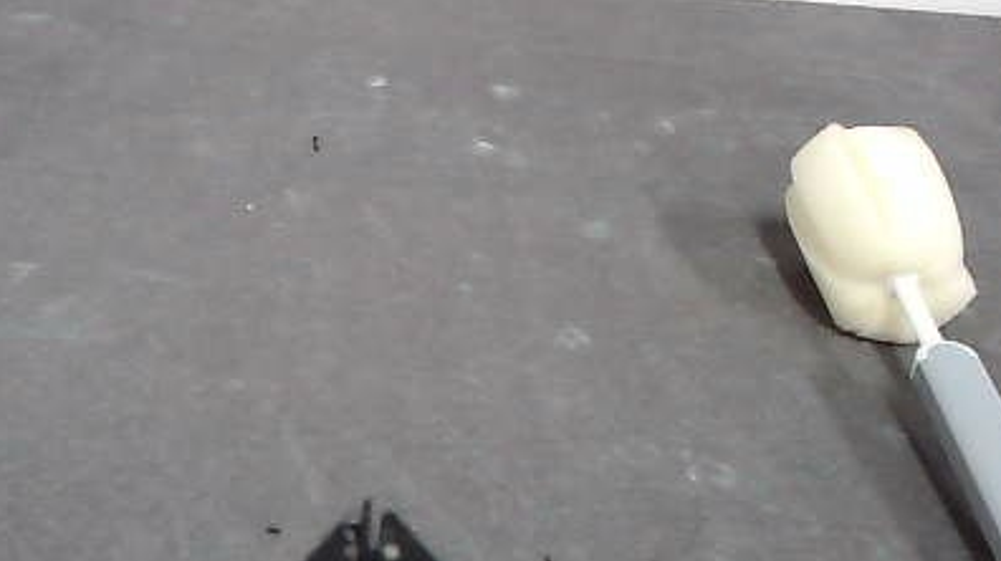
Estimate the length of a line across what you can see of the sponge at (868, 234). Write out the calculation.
Physical size ≈ 5.3 cm
Opposite edges: (808, 261), (952, 198)
Size in pixels = √((952 − 808)² + (261 − 198)²) = 157 px
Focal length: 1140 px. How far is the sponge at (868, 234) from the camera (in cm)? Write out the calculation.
Distance from the camera = focal length × physical size ÷ size in pixels = 1140 × 5.3 ÷ 157 = 38.5 cm
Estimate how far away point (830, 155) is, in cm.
41.7
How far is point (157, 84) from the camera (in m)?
0.559
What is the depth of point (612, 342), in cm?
39.7
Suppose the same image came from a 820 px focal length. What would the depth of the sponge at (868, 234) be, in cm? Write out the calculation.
Distance from the camera = focal length × physical size ÷ size in pixels = 820 × 5.3 ÷ 157 = 27.7 cm
